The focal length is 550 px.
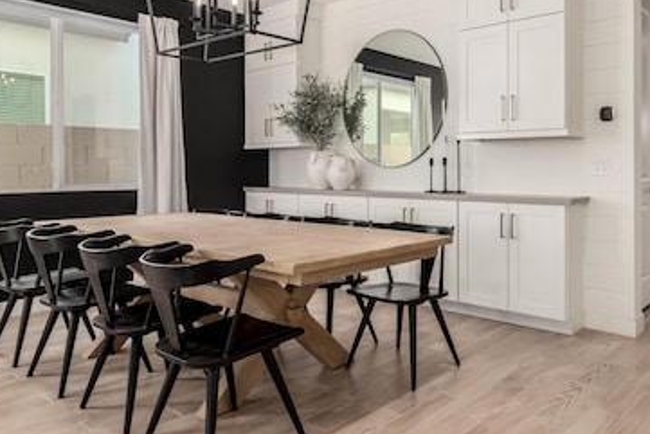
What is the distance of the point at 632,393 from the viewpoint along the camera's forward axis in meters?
2.59

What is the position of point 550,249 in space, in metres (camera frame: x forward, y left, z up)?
(3.54, -1.51, -0.22)

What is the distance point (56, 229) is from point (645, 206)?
3944mm

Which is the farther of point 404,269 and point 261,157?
point 261,157

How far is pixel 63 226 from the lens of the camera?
12.0 ft

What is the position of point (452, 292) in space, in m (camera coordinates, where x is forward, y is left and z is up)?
(4.16, -0.98, -0.57)

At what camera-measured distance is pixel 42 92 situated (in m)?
4.92

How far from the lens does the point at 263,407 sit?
274cm

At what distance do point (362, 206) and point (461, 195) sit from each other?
108 centimetres

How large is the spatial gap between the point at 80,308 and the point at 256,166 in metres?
3.45

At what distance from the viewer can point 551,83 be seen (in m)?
3.46

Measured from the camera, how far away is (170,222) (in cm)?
406

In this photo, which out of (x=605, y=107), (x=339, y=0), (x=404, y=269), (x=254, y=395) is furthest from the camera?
(x=339, y=0)

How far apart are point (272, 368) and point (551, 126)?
7.77ft

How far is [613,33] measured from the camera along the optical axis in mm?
3378

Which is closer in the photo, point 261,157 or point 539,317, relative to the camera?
point 539,317

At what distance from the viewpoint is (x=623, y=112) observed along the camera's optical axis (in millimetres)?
3363

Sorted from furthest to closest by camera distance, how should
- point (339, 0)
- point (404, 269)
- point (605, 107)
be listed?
point (339, 0) > point (404, 269) > point (605, 107)

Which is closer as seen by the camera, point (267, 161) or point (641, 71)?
point (641, 71)

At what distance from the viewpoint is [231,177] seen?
6100 mm

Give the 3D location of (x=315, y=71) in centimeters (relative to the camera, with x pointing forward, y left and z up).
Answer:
(567, 7, 150)

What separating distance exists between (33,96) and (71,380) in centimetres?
265

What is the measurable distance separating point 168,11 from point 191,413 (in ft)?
13.4
